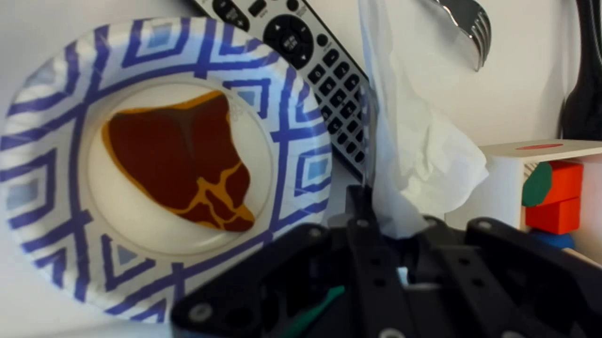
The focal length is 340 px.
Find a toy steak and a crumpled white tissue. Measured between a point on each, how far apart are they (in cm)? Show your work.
Toy steak: pixel (178, 155), depth: about 19.3 cm
Crumpled white tissue: pixel (423, 165), depth: about 15.3 cm
Gap in the image plane: about 12.3 cm
Depth gap = 19.3 - 15.3 = 4.0 cm
Straight-line distance = sqrt(gap in the image plane^2 + depth gap^2) = sqrt(12.3^2 + 4.0^2) = 12.9 cm
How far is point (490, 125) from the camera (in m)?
0.30
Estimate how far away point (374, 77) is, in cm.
14.5
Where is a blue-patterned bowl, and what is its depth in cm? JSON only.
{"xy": [301, 178], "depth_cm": 20.8}
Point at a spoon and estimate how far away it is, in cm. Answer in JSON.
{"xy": [369, 141], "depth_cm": 15.4}
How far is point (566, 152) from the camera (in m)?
0.26
